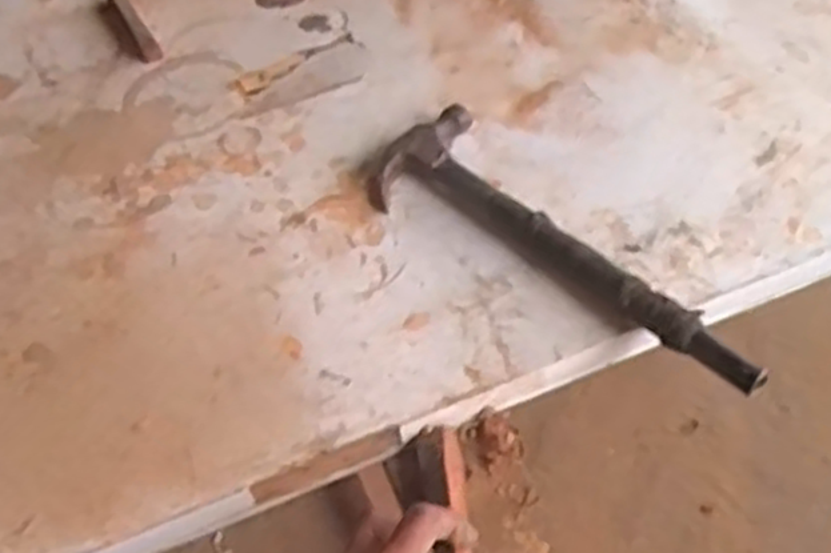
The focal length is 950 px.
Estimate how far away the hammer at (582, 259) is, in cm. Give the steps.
Opposite edges: (376, 177), (766, 373)
Actual size across the line of sight ≈ 32.2 cm
Apparent size = √((766 − 376)² + (373 − 177)²) = 436 px
Distance from the camera = focal length × actual size / apparent size = 950 × 32.2 / 436 = 70.2 cm
